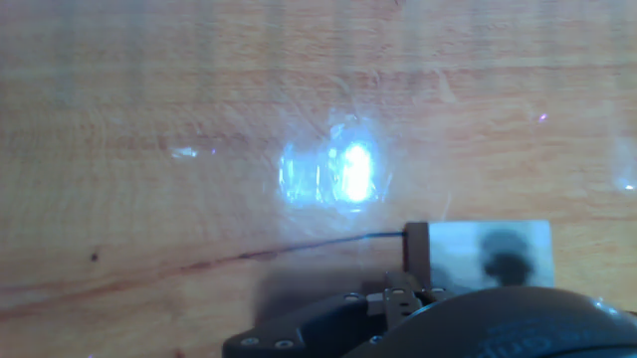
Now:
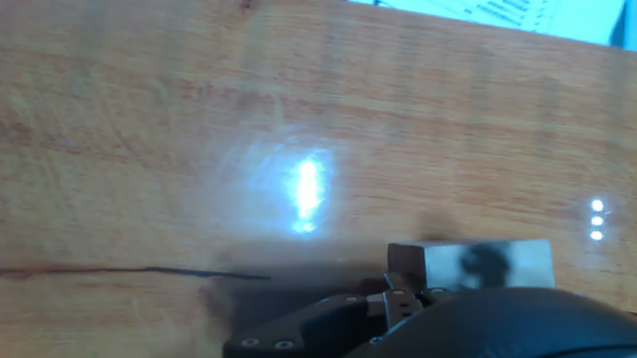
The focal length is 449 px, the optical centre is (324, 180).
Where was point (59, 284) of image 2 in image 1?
[296, 260]
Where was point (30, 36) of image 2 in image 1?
[228, 59]
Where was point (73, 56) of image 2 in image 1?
[266, 69]
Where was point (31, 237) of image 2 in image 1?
[266, 224]
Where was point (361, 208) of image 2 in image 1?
[534, 155]
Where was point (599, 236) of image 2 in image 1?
out of view
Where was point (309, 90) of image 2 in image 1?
[467, 60]
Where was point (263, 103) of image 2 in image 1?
[429, 79]
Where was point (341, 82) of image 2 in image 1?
[494, 47]
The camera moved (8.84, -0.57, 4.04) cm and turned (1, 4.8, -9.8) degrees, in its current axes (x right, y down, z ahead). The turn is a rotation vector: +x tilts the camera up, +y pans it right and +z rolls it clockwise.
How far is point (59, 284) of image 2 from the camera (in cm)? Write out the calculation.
In image 1: (296, 260)
Lens distortion: small
Corrected for the turn = (296, 260) rotated by (-1, -4.8, 9.8) degrees = (244, 260)
Shift in x = 244 - 59 = 185 px
Pixels from centre = 244 - 324 = -80 px
Depth = (focal length · move right - pixels from centre · move ahead) / shift = (449 · 8.84 - (-80) · 4.04) / 185 = (3969.16 - (-323.2)) / 185 = 4292.36 / 185 = 23.2 cm
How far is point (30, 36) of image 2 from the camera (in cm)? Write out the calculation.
In image 1: (228, 59)
Lens distortion: small
Corrected for the turn = (228, 59) rotated by (-1, -4.8, 9.8) degrees = (211, 47)
Shift in x = 211 - 30 = 181 px
Pixels from centre = 211 - 324 = -113 px
Depth = (focal length · move right - pixels from centre · move ahead) / shift = (449 · 8.84 - (-113) · 4.04) / 181 = (3969.16 - (-456.52)) / 181 = 4425.68 / 181 = 24.5 cm
